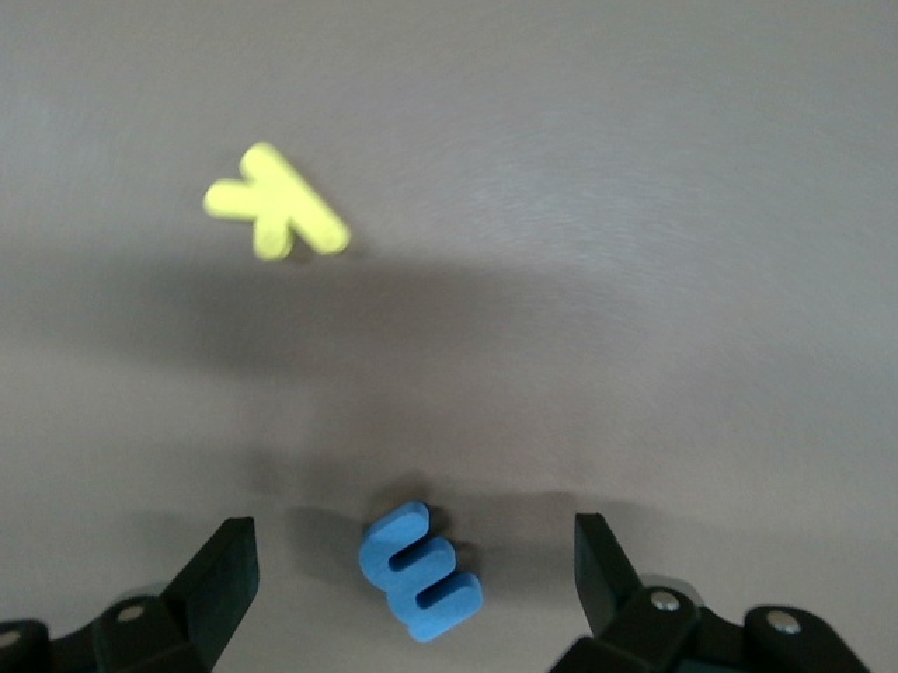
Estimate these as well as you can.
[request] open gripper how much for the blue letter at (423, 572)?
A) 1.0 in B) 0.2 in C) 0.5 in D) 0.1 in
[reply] A
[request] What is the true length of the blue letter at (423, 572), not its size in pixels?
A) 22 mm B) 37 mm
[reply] B
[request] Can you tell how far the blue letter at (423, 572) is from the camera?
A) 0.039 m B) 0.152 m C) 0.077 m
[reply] B
